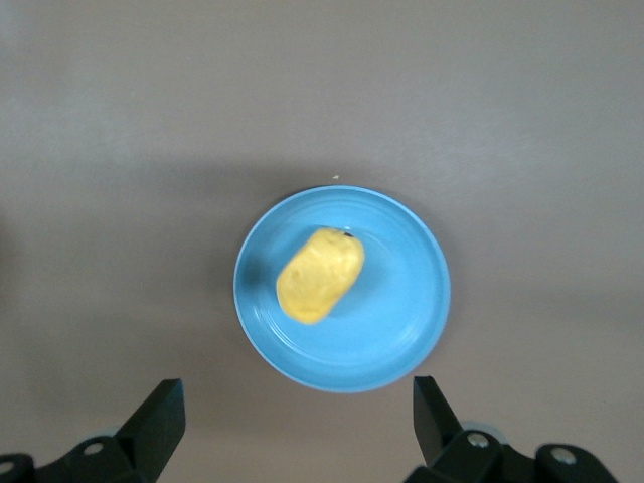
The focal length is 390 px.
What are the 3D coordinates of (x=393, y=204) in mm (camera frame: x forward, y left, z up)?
(352, -63, 35)

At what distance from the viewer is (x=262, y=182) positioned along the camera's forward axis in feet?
1.218

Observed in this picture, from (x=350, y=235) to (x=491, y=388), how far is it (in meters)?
0.212

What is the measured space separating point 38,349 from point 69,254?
12.4cm

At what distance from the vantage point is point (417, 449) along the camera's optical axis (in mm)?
406

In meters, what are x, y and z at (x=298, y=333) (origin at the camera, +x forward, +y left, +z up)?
(0.389, 0.026, -0.090)

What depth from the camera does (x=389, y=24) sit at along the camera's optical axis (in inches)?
13.09

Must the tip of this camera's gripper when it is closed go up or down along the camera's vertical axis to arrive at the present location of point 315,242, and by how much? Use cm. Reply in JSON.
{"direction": "up", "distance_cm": 6.1}

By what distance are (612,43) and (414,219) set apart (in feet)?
0.702

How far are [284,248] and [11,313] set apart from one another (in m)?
0.323

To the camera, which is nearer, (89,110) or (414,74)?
(414,74)

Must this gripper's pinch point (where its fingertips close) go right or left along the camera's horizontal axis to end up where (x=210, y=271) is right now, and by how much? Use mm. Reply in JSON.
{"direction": "left", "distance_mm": 104}

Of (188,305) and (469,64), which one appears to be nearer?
(469,64)

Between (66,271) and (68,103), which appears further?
(66,271)

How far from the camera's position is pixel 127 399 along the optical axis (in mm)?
434

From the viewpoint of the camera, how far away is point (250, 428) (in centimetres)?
42.3

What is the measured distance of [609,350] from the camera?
0.365m

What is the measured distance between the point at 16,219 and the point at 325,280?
33.7 cm

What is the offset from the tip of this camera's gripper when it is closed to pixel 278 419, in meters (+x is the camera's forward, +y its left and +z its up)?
(0.254, 0.039, -0.130)

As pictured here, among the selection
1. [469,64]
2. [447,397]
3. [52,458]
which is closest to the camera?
[469,64]

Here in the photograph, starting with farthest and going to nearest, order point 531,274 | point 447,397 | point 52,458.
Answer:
point 52,458
point 447,397
point 531,274

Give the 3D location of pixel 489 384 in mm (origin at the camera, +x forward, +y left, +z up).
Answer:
(385, -164, -141)

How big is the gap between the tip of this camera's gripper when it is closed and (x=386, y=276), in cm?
22.2

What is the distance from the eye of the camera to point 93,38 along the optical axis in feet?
1.187

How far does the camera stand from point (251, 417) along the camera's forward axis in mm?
421

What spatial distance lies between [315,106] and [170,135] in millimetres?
142

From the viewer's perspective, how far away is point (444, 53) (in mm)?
332
